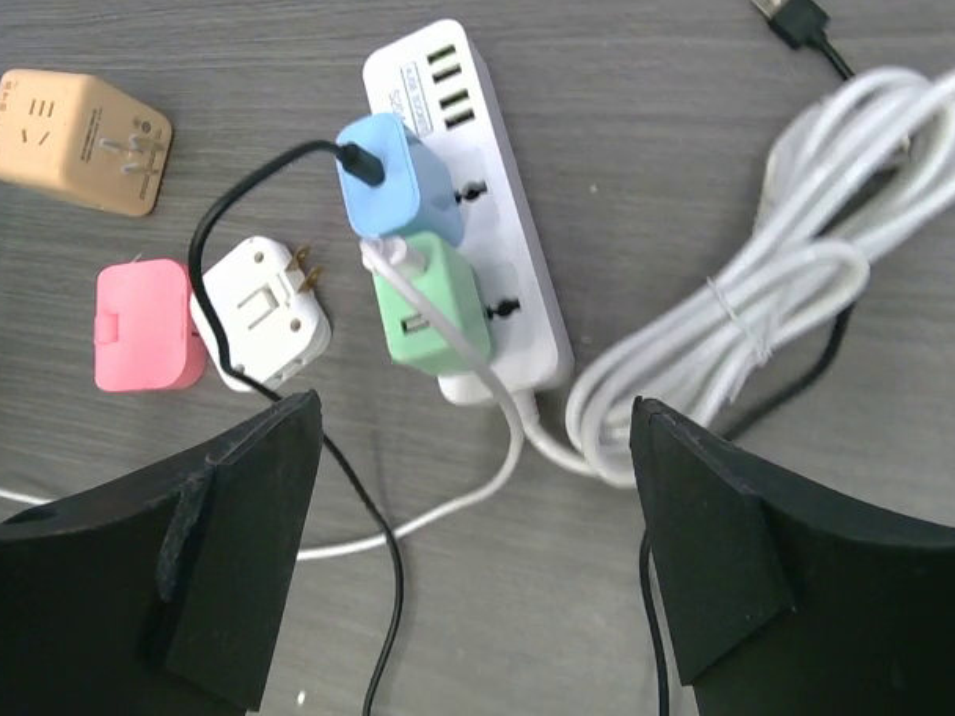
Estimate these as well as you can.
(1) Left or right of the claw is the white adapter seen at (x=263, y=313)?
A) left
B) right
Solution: A
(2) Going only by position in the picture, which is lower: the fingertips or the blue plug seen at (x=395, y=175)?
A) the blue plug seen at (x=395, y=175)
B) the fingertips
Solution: B
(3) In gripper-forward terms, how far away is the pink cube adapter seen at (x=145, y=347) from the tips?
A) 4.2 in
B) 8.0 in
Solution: A
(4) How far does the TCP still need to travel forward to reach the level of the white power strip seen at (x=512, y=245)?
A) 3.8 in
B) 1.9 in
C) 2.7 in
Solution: A
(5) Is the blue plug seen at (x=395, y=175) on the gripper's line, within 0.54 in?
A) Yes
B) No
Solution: B
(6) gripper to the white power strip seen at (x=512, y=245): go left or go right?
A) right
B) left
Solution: A
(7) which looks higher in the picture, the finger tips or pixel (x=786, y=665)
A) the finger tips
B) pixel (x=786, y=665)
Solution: A
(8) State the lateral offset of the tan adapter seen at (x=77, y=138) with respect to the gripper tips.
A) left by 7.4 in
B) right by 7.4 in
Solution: A
